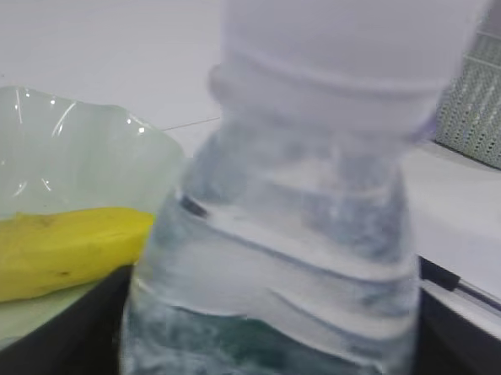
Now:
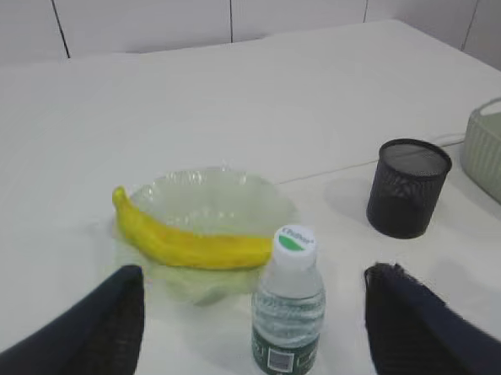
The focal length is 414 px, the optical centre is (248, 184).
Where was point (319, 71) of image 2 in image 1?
[167, 18]
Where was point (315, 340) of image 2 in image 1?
out of view
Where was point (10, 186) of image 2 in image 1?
out of view
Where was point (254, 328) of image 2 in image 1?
out of view
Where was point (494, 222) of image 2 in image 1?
[447, 162]
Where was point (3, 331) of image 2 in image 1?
out of view
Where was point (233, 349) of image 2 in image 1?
out of view
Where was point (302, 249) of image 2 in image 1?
out of view
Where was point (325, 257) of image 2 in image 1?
[247, 236]
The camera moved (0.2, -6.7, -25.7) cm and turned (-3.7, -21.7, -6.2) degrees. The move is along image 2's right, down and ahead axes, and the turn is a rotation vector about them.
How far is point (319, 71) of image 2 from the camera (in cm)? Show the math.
Match in image 1: (167, 18)
Lens distortion: small
Without the rotation = (167, 18) rotated by (3.7, 21.7, 6.2) degrees = (346, -15)
Parallax in y = -15 − 71 = -86 px
Pixels from centre = -15 − 184 = -199 px
Depth = (focal length × move down − pixels from centre × move ahead) / parallax = (414 × (-6.7) − (-199) × (-25.7)) / (-86) = (-2773.8 − 5114.3) / (-86) = -7888.1 / (-86) = 91.7 cm
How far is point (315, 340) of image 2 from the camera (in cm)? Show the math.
Match in image 1: out of view, so can't triangulate
Depth ≈ 33.8 cm
